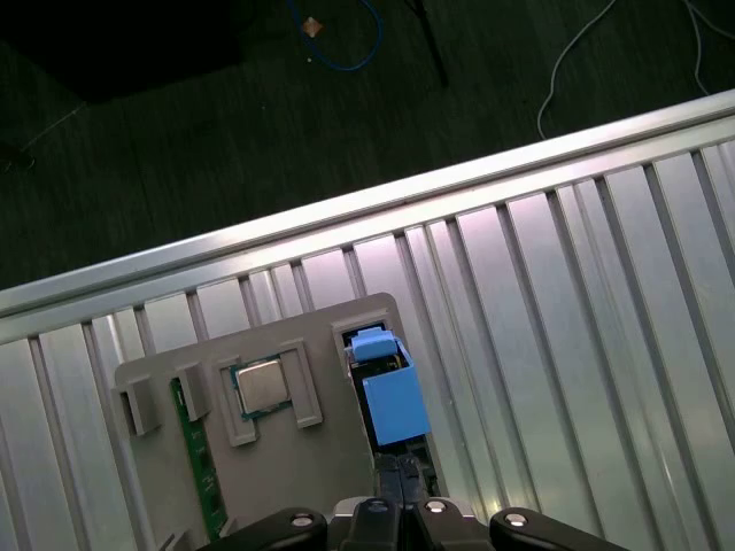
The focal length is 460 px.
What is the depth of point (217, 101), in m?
1.14
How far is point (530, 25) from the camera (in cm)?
117.6
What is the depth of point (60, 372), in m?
0.32
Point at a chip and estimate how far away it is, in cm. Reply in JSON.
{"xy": [261, 387], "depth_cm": 31.0}
